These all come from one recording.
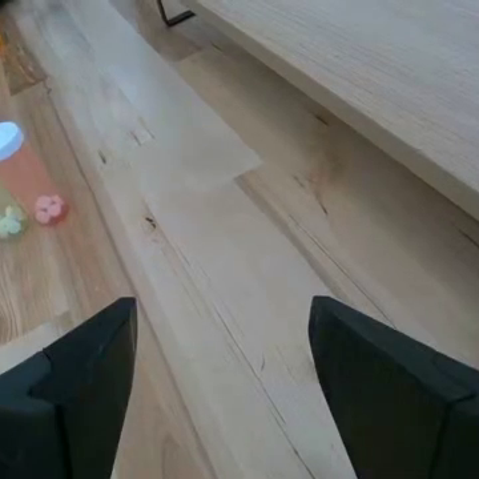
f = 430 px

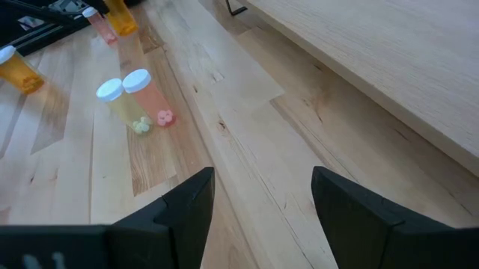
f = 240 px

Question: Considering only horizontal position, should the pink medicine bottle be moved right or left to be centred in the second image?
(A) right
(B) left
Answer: A

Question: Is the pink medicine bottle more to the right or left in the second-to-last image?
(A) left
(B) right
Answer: A

